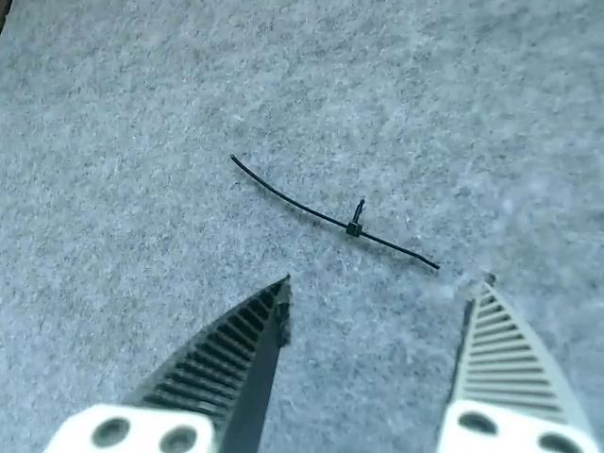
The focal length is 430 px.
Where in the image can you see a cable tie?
[330,220]

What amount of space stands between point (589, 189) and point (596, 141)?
0.016 m

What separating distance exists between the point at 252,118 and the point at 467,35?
0.099m

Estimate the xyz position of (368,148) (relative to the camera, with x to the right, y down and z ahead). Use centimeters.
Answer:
(2.7, -3.1, 17.1)

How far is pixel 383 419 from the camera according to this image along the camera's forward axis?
142 millimetres

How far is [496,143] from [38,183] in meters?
0.282

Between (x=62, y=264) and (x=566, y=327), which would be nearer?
(x=566, y=327)

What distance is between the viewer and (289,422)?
0.518 feet

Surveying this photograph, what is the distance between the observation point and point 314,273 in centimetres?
16.9

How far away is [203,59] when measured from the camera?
0.235 m

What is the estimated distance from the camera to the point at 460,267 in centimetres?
14.2

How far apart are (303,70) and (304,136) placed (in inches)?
1.34

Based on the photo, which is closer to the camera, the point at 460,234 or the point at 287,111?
the point at 460,234

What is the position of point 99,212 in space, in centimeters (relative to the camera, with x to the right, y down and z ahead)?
(-11.7, -0.7, 24.6)

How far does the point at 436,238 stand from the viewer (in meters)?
0.148

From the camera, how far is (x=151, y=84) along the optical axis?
25.3 cm

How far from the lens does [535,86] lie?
0.145 m

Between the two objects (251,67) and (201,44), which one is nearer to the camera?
(251,67)
